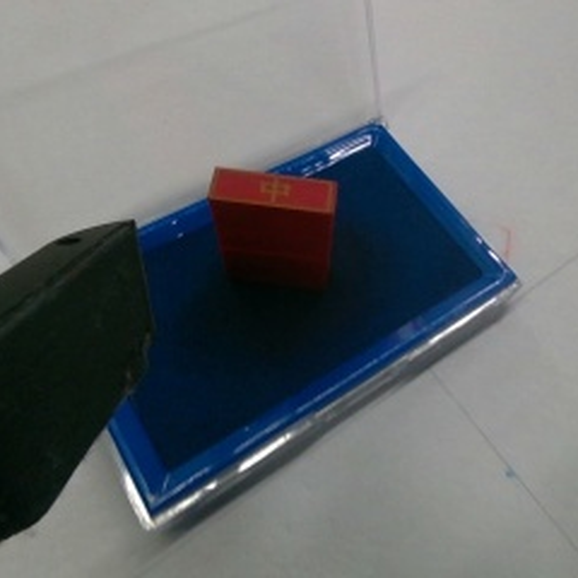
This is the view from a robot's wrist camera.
Please compare the shallow blue-lined plastic case at (78, 114) and the small red box and say which is nearer to the camera.
A: the shallow blue-lined plastic case
B: the small red box
B
open gripper how much for the small red box?
A: 0.9 centimeters
B: 1.7 centimeters
C: 0.5 centimeters
D: 3.1 centimeters
D
